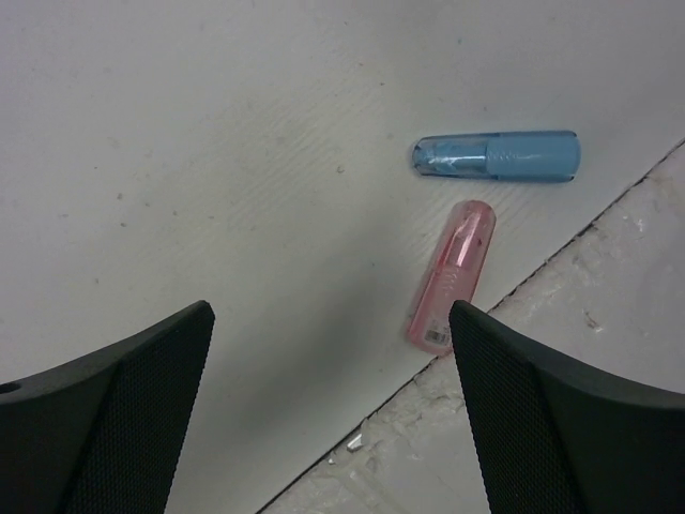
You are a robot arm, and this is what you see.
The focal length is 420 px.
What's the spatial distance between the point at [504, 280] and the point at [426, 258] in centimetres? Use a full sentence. A straight line from the point at [504, 280] to the point at [426, 258] would be 4.5 centimetres long.
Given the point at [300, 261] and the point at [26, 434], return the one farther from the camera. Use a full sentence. Looking at the point at [300, 261] and the point at [26, 434], the one further back is the point at [300, 261].
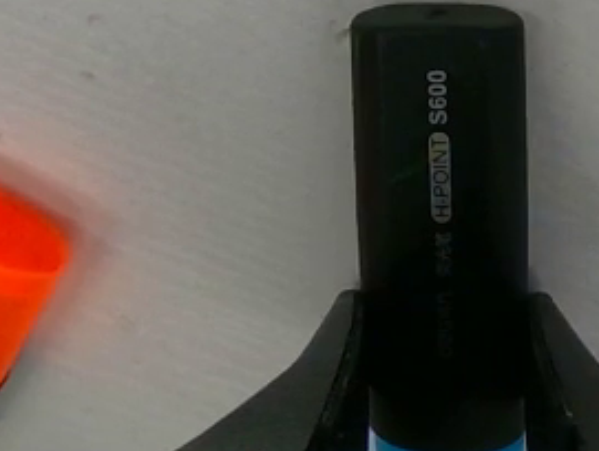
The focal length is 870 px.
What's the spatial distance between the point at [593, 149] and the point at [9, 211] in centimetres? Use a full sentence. A straight line from the point at [593, 149] to the point at [9, 211] would be 9.4 centimetres long.
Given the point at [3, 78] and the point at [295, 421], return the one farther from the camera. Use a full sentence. Looking at the point at [3, 78] and the point at [295, 421], the one further back is the point at [3, 78].
